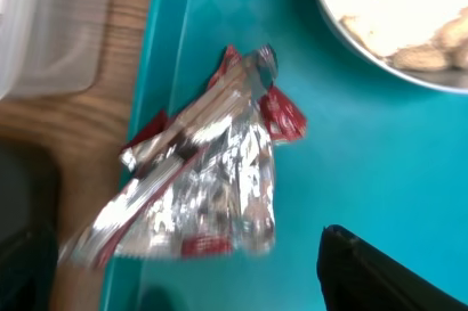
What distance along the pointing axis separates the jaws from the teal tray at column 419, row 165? 3.0 inches
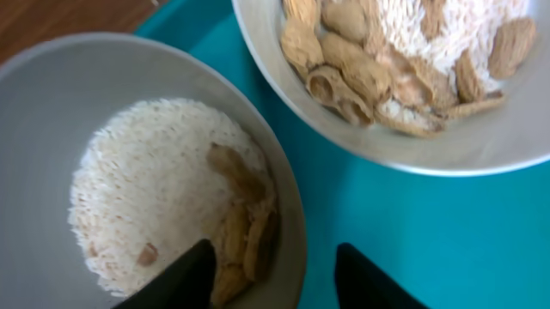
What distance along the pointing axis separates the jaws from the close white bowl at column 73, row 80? 1.0 inches
